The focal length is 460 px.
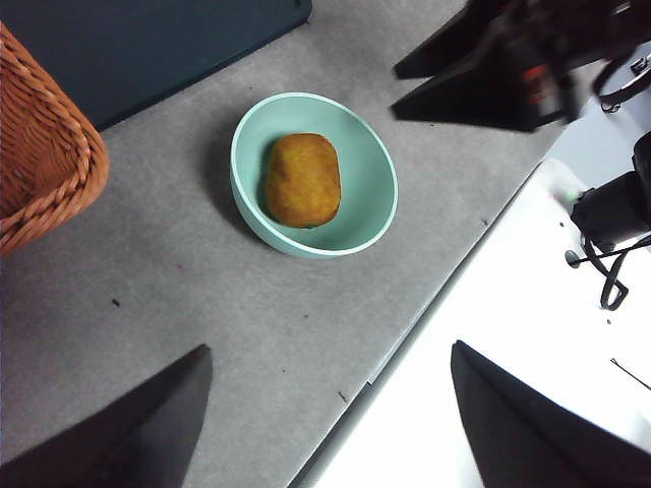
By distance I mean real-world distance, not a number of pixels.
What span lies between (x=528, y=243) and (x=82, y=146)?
1.258ft

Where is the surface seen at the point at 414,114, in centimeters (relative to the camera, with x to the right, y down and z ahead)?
(5.2, -8.4, 29.8)

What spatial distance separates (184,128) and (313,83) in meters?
0.127

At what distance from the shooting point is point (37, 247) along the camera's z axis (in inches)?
10.65

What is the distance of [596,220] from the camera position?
46.1cm

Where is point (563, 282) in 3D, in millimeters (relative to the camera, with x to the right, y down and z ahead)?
(222, 36, 450)

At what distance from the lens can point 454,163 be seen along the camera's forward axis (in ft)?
1.460

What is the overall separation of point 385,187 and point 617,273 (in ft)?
1.016

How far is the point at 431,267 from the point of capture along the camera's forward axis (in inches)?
15.37

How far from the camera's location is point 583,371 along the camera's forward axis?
1.382 ft

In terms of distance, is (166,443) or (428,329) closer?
(166,443)

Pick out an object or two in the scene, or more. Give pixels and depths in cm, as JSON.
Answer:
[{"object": "bowl", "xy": [371, 194], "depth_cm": 34.5}]

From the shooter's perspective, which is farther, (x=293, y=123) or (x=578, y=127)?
(x=578, y=127)

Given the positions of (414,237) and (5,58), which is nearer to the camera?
(5,58)

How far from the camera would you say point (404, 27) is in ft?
1.584

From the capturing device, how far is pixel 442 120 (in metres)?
0.289

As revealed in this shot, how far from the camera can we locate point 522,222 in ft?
1.495

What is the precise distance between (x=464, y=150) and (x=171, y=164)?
11.01 inches
